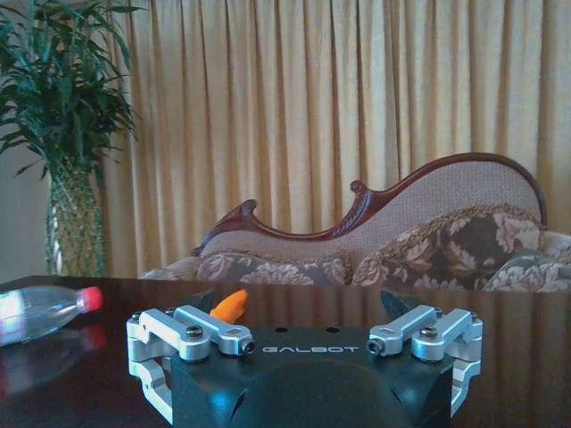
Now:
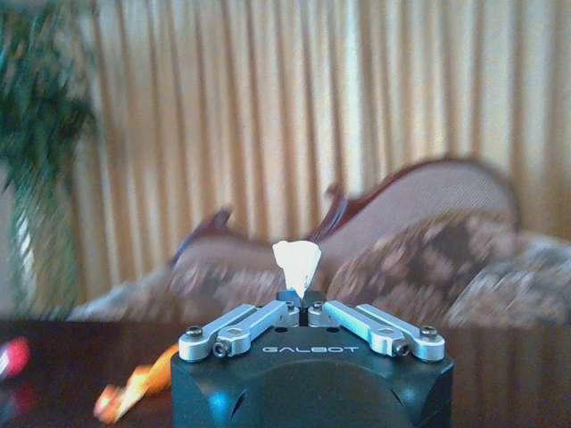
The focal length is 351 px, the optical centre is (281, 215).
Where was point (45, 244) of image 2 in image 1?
[77, 231]
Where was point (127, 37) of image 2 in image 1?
[159, 36]
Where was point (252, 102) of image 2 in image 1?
[278, 100]
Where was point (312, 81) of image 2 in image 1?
[338, 79]
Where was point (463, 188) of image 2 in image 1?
[488, 184]
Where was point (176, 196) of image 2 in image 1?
[201, 190]
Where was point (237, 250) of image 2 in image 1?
[262, 240]
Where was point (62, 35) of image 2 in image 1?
[100, 31]
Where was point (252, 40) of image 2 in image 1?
[279, 39]
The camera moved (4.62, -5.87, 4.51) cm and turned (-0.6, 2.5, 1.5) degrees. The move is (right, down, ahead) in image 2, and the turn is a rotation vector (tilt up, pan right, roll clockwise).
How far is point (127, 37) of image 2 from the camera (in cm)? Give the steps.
In image 1: (159, 36)
Lens distortion: small
With the camera's turn undone = (159, 36) rotated by (0.6, -2.5, -1.5) degrees = (136, 32)
Parallax in x = 136 − 127 = 9 px, too small to triangulate
Depth ≈ 232.4 cm
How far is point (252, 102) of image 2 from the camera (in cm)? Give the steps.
In image 1: (278, 100)
Lens distortion: small
With the camera's turn undone = (278, 100) rotated by (0.6, -2.5, -1.5) degrees = (260, 96)
Parallax in x = 260 − 252 = 8 px, too small to triangulate
Depth ≈ 222.0 cm
